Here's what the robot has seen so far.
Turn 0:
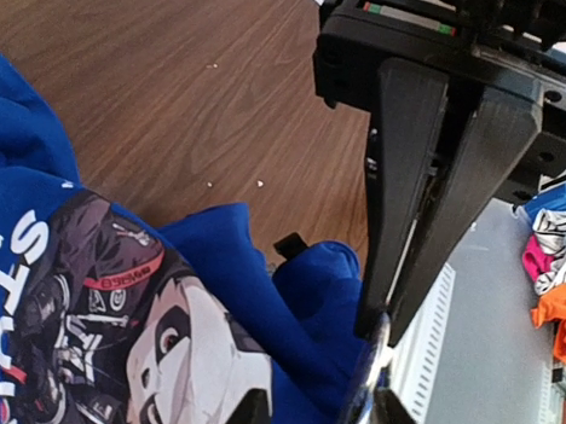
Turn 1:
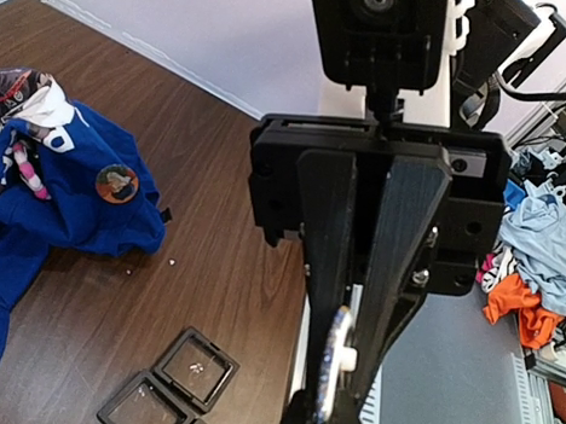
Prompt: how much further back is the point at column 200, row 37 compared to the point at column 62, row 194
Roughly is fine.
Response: 13 inches.

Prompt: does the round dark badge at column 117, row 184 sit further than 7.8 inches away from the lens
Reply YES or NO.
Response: YES.

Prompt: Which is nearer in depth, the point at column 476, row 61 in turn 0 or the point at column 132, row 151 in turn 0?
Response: The point at column 476, row 61 in turn 0.

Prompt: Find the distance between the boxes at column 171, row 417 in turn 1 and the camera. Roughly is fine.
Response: 14 inches.

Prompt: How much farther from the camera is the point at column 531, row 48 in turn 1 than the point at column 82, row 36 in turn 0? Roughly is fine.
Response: 3 inches.

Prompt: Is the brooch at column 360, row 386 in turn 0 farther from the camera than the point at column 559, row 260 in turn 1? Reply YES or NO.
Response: NO.

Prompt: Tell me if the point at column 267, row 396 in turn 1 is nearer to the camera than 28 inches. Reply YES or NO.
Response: YES.

